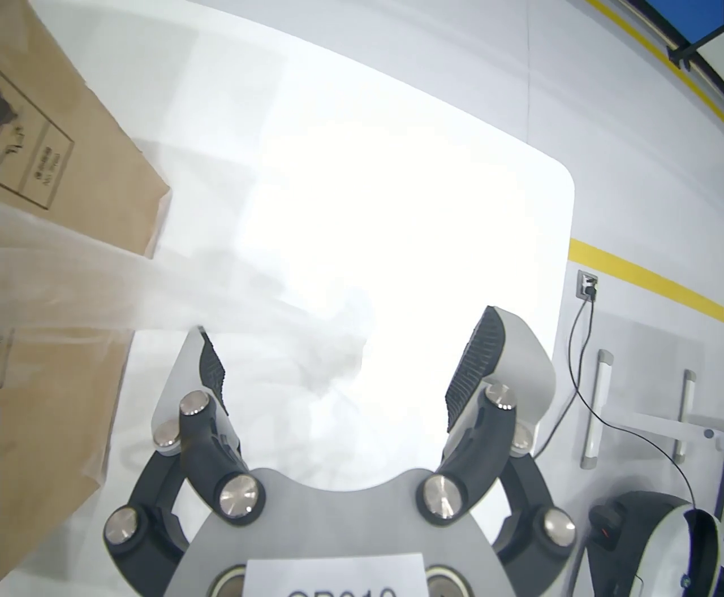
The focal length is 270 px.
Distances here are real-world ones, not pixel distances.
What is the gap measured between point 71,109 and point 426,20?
1.42 metres

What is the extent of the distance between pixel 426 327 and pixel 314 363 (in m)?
0.11

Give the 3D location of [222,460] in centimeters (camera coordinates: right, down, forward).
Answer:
(-3.2, 3.9, 6.7)

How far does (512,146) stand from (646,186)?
5.606 ft

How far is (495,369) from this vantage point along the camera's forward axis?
77 millimetres

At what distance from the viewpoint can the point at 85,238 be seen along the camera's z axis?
0.448 ft

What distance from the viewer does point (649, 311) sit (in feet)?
3.89

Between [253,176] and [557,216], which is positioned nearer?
[253,176]

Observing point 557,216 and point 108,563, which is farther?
point 557,216

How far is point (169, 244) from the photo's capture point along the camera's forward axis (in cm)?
21.0

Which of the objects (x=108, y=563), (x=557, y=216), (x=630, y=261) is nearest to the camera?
(x=108, y=563)

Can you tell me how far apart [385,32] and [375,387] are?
4.182 feet

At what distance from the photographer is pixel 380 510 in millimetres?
56

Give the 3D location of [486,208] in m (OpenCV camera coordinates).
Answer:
(0.137, -0.093, 0.278)

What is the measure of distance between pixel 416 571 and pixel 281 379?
0.19 meters

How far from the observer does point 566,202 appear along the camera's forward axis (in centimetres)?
30.6

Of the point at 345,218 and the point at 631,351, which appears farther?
the point at 631,351

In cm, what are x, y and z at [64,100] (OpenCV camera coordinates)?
(-12.0, -8.3, 10.0)

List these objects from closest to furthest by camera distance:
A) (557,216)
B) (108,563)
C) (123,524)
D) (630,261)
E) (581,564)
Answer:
(123,524) < (108,563) < (557,216) < (581,564) < (630,261)

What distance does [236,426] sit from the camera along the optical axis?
21.6cm

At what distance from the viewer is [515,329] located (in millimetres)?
85

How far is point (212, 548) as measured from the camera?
0.05 meters

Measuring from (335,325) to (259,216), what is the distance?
4.39 inches
